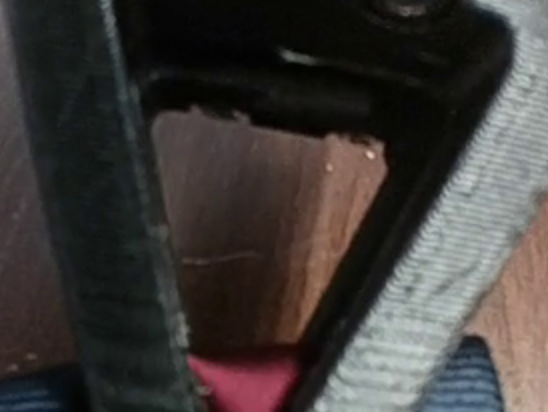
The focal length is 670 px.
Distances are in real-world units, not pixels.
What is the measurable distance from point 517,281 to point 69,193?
0.120 metres

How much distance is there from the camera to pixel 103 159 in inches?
2.35

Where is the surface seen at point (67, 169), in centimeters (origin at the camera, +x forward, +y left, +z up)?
(5.9, 1.9, 0.4)

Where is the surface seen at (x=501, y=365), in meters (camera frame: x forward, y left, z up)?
(0.136, -0.049, -0.033)

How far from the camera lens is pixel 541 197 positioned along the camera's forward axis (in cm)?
6.3

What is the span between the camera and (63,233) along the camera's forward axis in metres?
0.060

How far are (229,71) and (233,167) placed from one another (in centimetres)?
8.8

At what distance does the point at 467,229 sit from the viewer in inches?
2.46

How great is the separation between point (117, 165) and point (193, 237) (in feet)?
0.305

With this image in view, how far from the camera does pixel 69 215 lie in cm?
6.0

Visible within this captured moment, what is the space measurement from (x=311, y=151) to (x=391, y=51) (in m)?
0.105

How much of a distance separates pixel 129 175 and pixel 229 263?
0.294 feet

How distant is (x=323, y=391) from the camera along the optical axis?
62 mm

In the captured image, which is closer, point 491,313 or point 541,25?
point 541,25

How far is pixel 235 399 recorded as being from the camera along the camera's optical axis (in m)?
0.068

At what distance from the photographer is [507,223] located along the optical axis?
0.206 feet

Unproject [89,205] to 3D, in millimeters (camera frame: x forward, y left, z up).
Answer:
(60, 17, 0)

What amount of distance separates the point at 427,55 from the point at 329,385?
34 millimetres

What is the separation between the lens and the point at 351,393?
62mm

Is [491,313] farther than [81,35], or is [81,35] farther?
[491,313]
